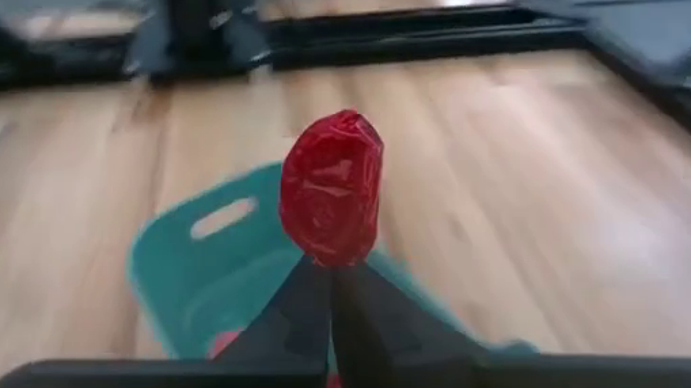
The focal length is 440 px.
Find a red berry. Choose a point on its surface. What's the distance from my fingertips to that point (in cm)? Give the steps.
Where the fingertips would meet: at (330, 262), depth ≈ 10.9 cm
Red berry: at (331, 205), depth ≈ 9.4 cm
Ahead = object depth − fingertip depth = 9.4 − 10.9 = -1.5 cm
Right of the fingertips ≈ -0.1 cm
Down from the fingertips ≈ -1.5 cm
Straight-line distance = √(ahead² + right² + down²) = √((-1.5)² + (-0.1)² + (-1.5)²) = 2.1 cm
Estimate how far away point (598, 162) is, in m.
0.307
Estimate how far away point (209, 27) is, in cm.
38.6
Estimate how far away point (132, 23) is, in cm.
48.4
